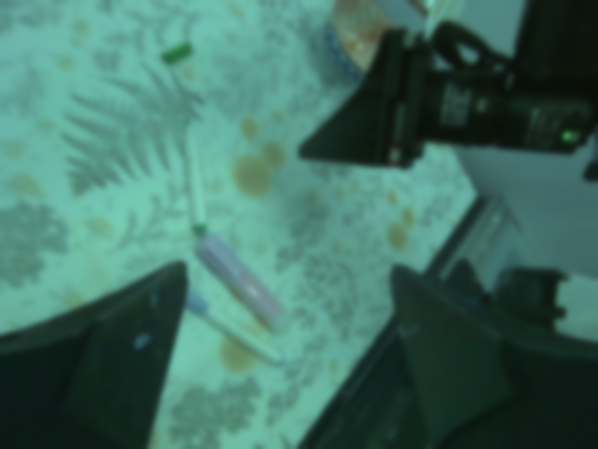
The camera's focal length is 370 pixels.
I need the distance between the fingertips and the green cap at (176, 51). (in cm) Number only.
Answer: 30.2
